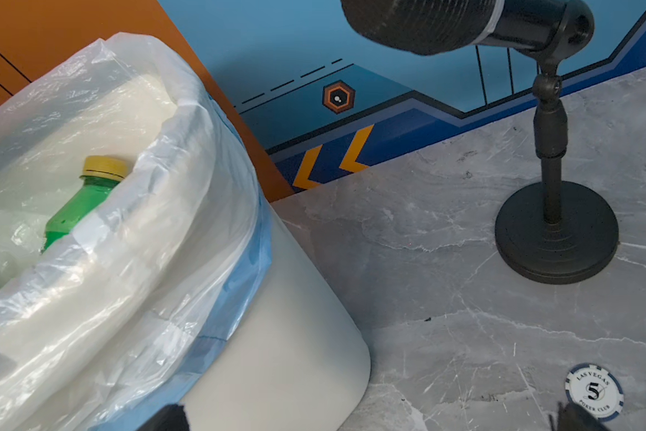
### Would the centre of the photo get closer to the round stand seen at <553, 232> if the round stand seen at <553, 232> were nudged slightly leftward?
yes

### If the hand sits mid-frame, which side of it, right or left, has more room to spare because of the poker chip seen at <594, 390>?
left

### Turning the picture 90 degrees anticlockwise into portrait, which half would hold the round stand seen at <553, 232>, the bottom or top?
top

